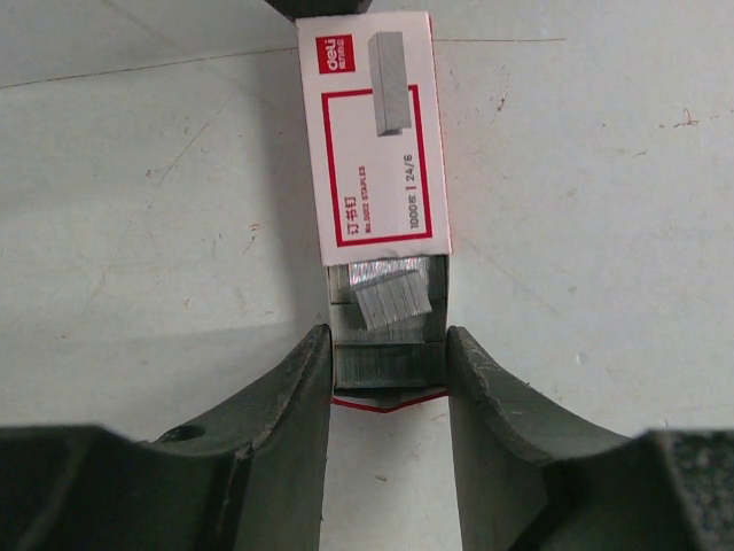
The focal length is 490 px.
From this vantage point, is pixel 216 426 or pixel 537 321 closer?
pixel 216 426

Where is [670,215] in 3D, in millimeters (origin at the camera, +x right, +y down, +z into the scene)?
(95, -19, 148)

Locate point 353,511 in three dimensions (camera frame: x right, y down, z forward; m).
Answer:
(-0.004, 0.074, 0.154)

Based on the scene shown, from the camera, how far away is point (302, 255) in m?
0.155

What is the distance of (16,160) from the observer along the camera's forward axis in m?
0.160

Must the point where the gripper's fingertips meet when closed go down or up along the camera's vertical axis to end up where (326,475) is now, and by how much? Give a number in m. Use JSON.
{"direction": "down", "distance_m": 0.045}

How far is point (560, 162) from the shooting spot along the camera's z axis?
150 mm

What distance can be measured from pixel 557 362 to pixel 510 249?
0.038 m

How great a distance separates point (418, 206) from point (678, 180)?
0.276 ft

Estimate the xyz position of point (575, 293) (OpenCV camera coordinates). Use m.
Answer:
(0.065, 0.006, 0.150)

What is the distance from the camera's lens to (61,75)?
6.26 inches

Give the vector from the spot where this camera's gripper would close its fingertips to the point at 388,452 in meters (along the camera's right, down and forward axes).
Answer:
(-0.001, 0.037, 0.005)

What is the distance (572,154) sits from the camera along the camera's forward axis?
0.149m

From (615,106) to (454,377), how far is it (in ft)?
0.329

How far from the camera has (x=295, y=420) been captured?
0.281 ft

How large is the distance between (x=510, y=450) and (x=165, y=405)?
127 mm

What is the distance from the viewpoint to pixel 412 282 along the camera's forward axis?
0.457ft

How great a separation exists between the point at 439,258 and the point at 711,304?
89mm

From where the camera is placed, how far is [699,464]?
3.1 cm

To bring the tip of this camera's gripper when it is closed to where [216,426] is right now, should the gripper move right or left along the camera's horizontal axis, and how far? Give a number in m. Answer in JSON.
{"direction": "left", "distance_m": 0.030}

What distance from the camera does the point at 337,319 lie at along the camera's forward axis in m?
0.143

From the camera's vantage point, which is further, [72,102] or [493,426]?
[72,102]

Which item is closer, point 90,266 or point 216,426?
point 216,426

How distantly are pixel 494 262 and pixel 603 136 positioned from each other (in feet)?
0.171

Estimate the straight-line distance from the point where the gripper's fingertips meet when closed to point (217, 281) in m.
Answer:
0.057
